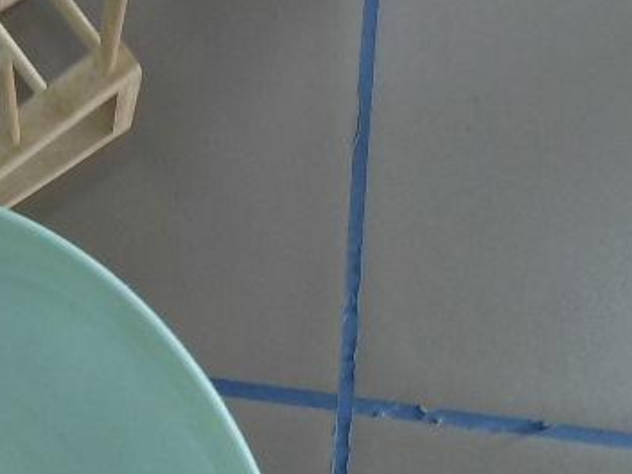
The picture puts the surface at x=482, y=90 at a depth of 575 mm.
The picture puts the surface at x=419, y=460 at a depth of 504 mm.
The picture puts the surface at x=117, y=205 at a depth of 486 mm.
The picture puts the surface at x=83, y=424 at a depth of 183 mm.
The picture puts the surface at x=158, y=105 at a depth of 507 mm.
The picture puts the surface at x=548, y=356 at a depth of 543 mm.
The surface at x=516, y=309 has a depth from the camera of 545 mm.
